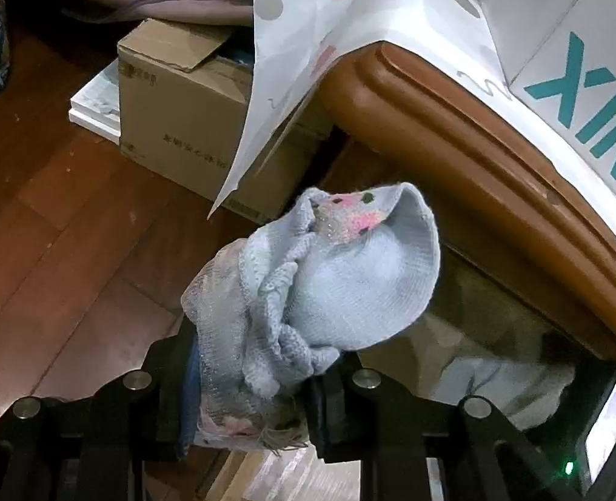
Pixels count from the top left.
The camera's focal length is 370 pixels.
Of point (51, 196) and point (399, 255), the one sitting further away is point (51, 196).
Along the camera's viewing axis, point (479, 64) is 13.4 centimeters out.
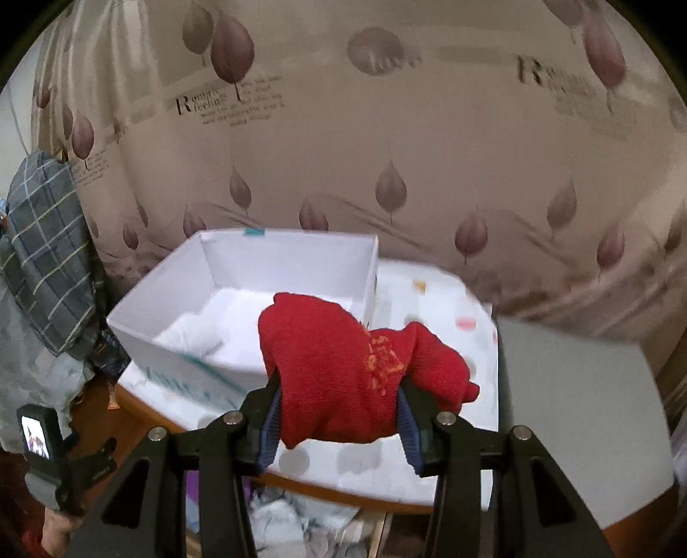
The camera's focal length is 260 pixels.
Of point (206, 97) and point (331, 329), the one sitting further away is point (206, 97).
Along the camera's viewing axis, point (496, 104) is 24.2 centimeters out.
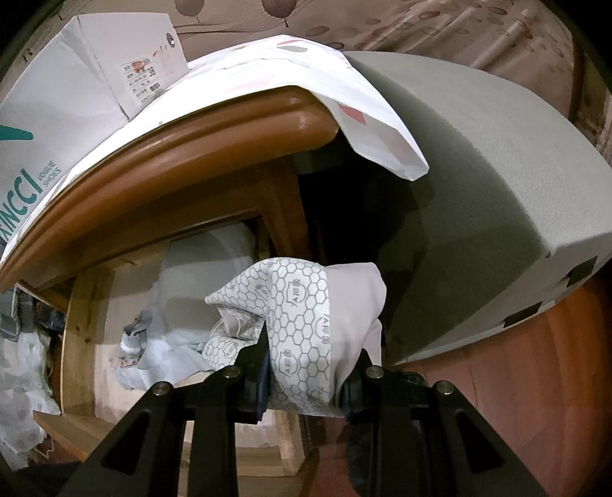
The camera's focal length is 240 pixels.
Of point (222, 282) and point (409, 156), the one sitting further away is point (222, 282).
Along the camera's viewing axis, point (190, 322) is 22.3 centimeters out.
